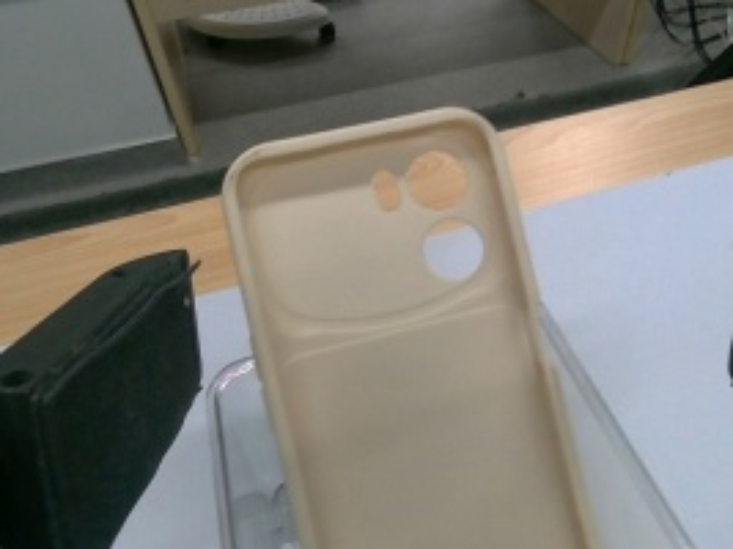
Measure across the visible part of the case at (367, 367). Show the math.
Physical size: about 8.0 cm
Opposite edges: (264, 391), (543, 329)
Size in the image = sqrt((543 - 264)^2 + (391 - 329)^2) = 286 px
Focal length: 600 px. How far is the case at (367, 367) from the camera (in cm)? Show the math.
Distance = focal length * physical size / size in the image = 600 * 8.0 / 286 = 16.8 cm
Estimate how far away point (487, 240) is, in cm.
17.8
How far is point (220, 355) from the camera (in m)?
0.260
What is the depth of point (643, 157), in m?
0.381
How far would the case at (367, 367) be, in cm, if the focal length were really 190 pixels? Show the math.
Distance = focal length * physical size / size in the image = 190 * 8.0 / 286 = 5.3 cm
